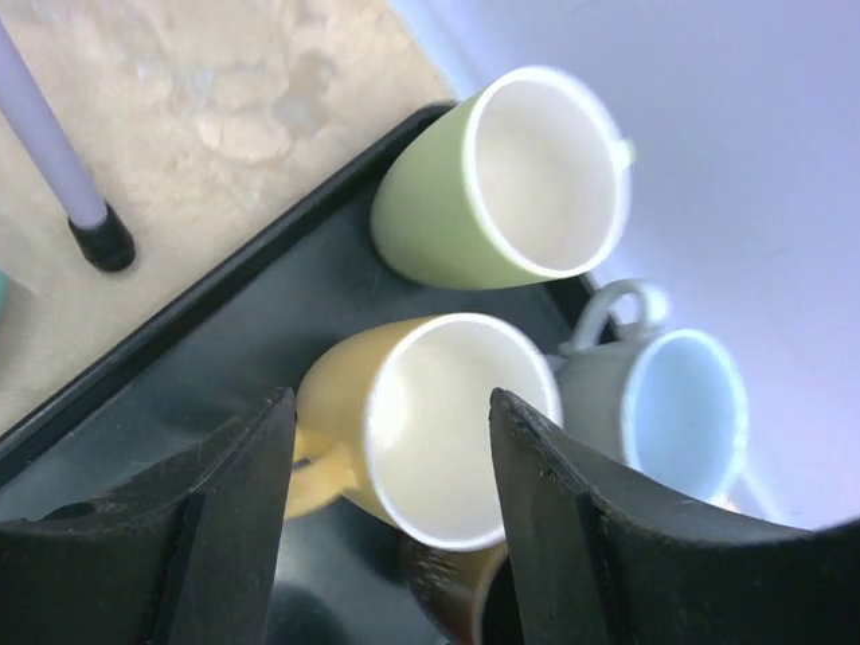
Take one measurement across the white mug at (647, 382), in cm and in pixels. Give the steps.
Physical span ≈ 9.8 cm
Opposite edges: (574, 334), (745, 446)
Span in the image = √((745 − 574)² + (446 − 334)²) = 204 px
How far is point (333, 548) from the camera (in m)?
0.284
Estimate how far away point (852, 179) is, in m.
0.259
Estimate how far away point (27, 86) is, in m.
0.172
